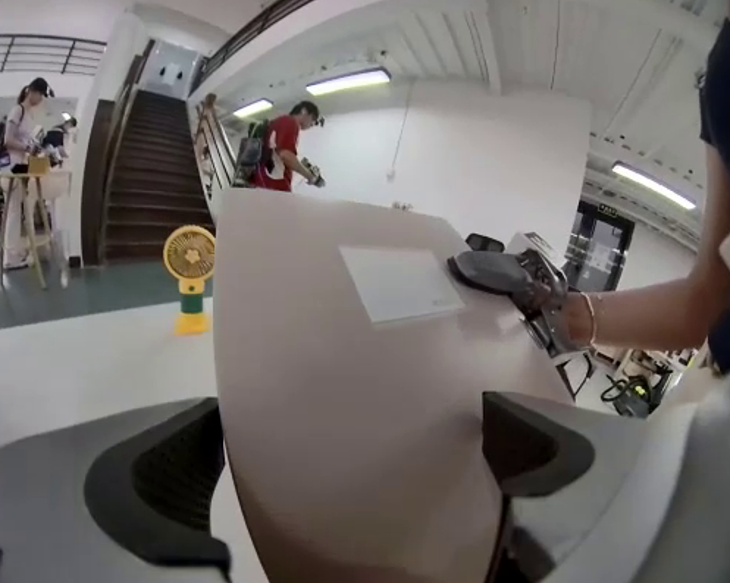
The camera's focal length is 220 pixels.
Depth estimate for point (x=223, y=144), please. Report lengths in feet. 7.3 ft.
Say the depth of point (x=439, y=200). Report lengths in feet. 7.2 ft.
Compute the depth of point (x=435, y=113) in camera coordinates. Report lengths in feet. 6.7 ft.
